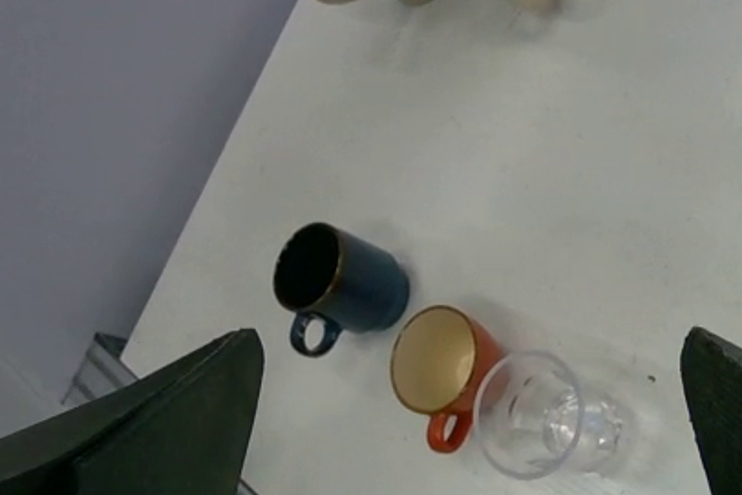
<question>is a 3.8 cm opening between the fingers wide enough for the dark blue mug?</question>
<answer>No.</answer>
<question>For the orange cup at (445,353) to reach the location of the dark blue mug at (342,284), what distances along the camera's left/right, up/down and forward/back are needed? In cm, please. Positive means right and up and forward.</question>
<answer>[-6.7, +3.8, +4.0]</answer>
